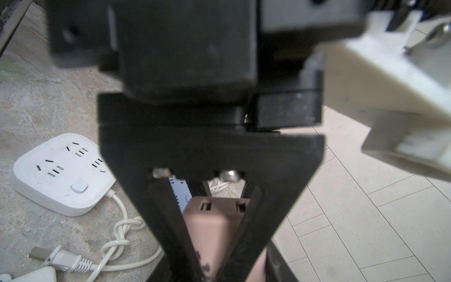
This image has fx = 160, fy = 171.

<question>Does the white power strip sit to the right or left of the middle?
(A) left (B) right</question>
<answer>A</answer>
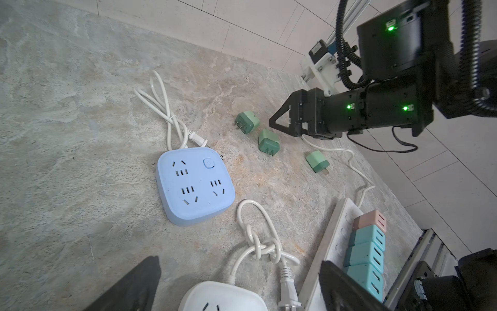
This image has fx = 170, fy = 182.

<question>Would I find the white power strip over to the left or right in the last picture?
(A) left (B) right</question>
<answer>B</answer>
